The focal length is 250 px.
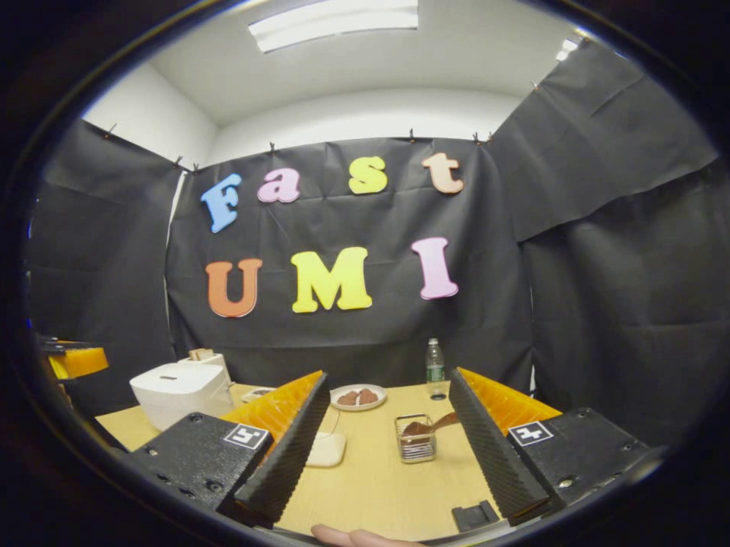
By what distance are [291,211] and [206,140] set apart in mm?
1658

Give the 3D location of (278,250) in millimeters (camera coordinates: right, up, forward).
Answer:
(-395, 120, 1068)

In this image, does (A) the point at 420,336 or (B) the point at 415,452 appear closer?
(B) the point at 415,452

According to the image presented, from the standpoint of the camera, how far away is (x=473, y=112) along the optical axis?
1302 millimetres

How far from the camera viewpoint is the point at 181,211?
1.07 m

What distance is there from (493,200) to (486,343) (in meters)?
0.78

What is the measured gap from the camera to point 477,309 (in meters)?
0.98

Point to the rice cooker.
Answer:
(179, 391)

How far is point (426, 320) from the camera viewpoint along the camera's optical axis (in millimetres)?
972

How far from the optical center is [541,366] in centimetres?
82.9

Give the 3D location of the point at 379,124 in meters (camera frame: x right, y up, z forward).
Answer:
(0.066, 1.080, 1.291)

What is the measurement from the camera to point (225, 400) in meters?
0.48

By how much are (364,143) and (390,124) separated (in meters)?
0.34

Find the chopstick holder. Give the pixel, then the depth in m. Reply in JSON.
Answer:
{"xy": [417, 441], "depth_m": 0.350}

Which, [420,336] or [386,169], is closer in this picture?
[420,336]

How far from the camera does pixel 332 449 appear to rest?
40.8 centimetres

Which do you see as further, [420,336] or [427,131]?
[427,131]

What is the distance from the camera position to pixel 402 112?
1339 millimetres

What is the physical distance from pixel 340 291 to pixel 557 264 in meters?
0.92
